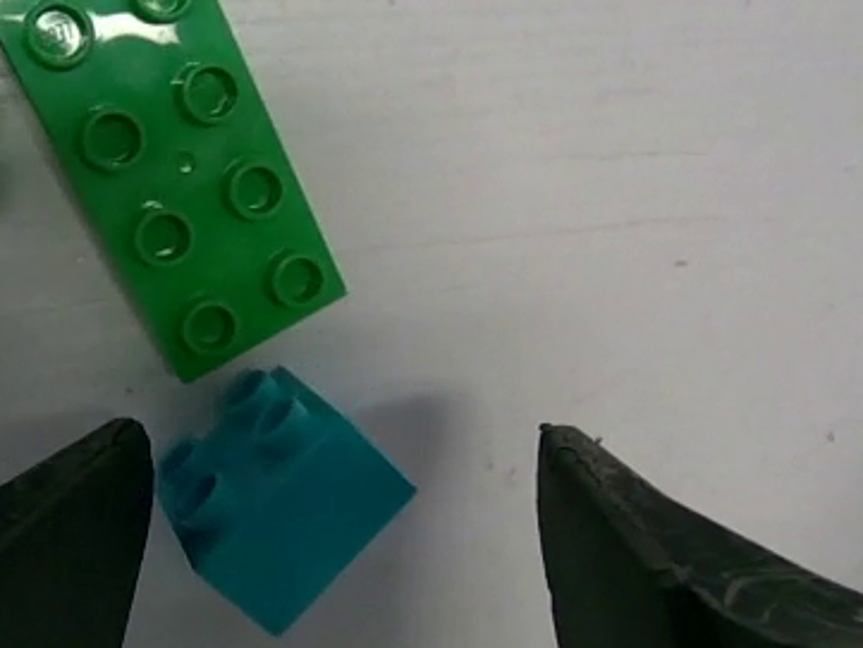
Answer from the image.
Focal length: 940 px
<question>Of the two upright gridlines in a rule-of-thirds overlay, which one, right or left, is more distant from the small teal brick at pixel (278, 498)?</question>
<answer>right</answer>
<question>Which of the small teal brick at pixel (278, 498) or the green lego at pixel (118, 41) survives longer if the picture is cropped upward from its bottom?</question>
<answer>the green lego</answer>
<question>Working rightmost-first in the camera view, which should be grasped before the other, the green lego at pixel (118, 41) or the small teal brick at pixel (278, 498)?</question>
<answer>the small teal brick</answer>
